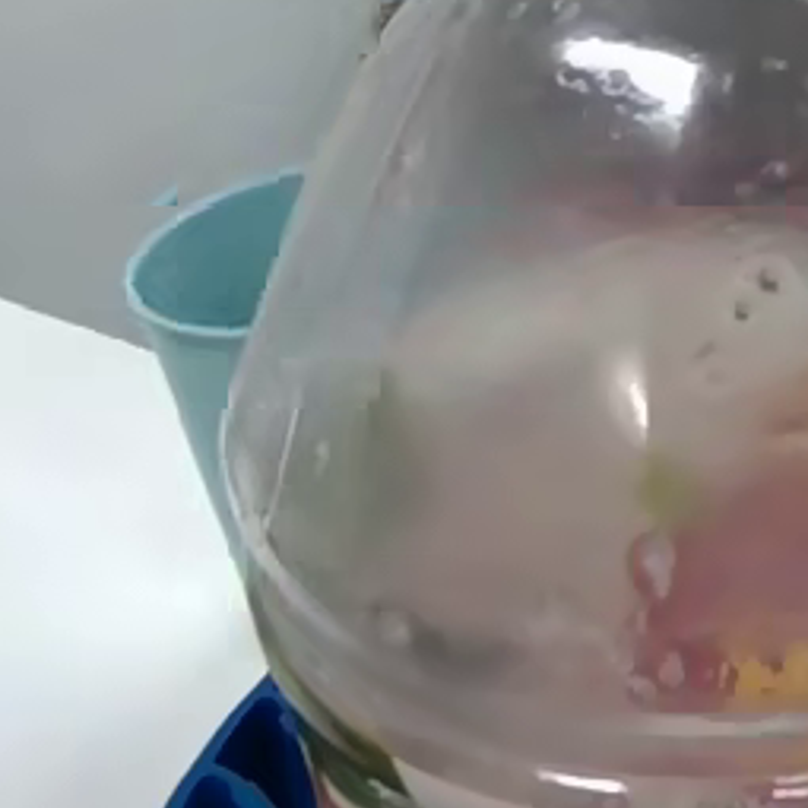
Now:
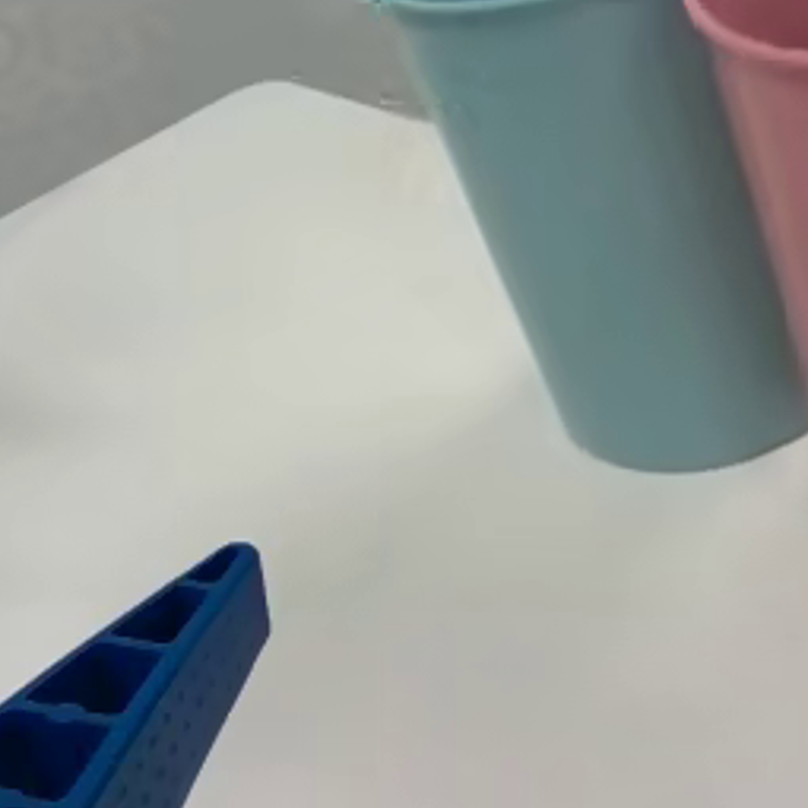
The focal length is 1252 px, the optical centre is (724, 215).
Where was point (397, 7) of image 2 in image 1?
[149, 329]
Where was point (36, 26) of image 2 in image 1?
out of view
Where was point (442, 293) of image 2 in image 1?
[151, 539]
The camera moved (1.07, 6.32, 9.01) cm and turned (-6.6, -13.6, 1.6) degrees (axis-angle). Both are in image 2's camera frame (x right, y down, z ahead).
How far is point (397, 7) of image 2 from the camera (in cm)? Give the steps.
In image 1: (149, 329)
Lens distortion: small
Without the rotation = (149, 329) rotated by (6.6, 13.6, -1.6) degrees = (482, 192)
Parallax in y = 192 - 7 = 185 px
Pixels from centre = 192 - 215 = -23 px
Depth = (focal length · move down - pixels from centre · move ahead) / parallax = (1252 · 6.32 - (-23) · 9.01) / 185 = (7912.64 - (-207.23)) / 185 = 8119.87 / 185 = 43.9 cm
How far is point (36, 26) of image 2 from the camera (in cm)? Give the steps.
In image 1: out of view, so can't triangulate
Depth by eye ≈ 136.8 cm
